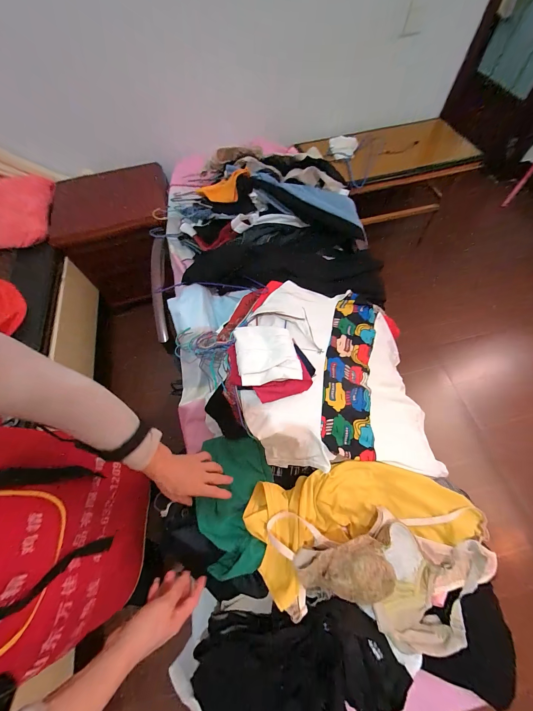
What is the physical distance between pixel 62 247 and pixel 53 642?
4.048 feet

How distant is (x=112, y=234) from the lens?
106.0 cm

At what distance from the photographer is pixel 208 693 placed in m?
0.436

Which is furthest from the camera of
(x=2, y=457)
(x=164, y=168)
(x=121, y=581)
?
(x=164, y=168)

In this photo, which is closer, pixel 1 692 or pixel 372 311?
pixel 1 692

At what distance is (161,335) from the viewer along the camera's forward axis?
0.755m

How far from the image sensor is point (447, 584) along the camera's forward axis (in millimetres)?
464

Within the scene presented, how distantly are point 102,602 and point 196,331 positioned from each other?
1.919 ft

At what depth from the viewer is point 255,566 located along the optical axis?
437 mm

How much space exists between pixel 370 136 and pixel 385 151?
0.499 feet

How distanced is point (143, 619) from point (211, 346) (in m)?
0.482

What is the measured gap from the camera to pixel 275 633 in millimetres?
432

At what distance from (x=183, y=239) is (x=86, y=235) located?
0.483 meters

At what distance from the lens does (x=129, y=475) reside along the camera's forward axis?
597 mm

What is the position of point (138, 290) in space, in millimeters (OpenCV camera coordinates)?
(-609, -310, 1228)

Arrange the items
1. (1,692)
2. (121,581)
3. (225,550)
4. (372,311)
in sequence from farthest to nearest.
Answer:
(372,311) > (121,581) > (225,550) > (1,692)

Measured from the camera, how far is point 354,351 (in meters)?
0.638

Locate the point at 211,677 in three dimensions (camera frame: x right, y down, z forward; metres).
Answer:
(-0.093, 0.544, 0.436)

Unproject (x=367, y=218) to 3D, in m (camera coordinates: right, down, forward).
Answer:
(0.519, -0.704, 1.324)

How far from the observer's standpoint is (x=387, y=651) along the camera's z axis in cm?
45.1

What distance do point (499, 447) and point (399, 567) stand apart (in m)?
0.986

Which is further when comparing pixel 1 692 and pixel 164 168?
pixel 164 168

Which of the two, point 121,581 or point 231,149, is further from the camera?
point 231,149
